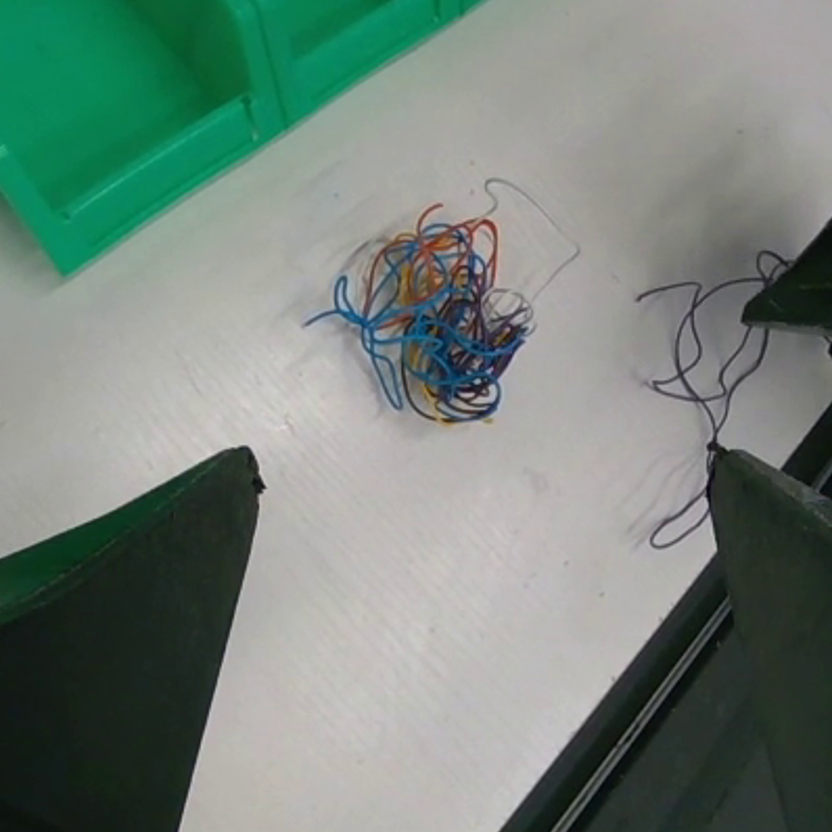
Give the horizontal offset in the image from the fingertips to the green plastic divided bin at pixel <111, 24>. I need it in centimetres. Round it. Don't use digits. Left seventeen centimetres
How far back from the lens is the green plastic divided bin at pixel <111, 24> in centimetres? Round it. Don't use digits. Thirty-seven centimetres
